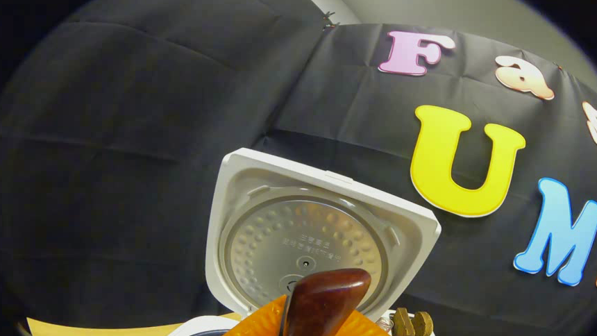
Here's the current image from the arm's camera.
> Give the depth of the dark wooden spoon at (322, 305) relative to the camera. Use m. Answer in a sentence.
Its depth is about 0.062 metres.
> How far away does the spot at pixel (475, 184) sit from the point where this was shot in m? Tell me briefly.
Roughly 0.450 metres.
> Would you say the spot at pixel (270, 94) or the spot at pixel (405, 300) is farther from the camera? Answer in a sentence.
I think the spot at pixel (270, 94).
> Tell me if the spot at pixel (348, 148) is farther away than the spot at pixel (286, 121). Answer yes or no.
No.
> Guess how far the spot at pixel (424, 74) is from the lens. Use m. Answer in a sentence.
I'd estimate 0.632 metres.
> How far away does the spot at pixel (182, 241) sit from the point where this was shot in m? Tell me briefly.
Approximately 0.750 metres.
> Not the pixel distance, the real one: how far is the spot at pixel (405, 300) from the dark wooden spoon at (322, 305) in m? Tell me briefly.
Somewhere around 0.582 metres.
